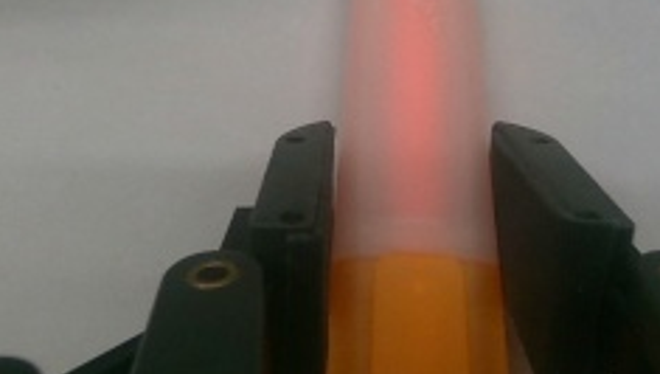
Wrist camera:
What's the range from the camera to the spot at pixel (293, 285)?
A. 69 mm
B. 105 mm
A.
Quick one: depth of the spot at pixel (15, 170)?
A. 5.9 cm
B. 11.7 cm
B.
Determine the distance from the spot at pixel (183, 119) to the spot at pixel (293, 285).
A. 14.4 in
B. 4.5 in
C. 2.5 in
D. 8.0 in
C.
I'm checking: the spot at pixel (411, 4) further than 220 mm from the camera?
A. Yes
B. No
B.
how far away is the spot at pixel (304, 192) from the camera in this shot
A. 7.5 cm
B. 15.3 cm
A.
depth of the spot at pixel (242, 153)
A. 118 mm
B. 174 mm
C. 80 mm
A.
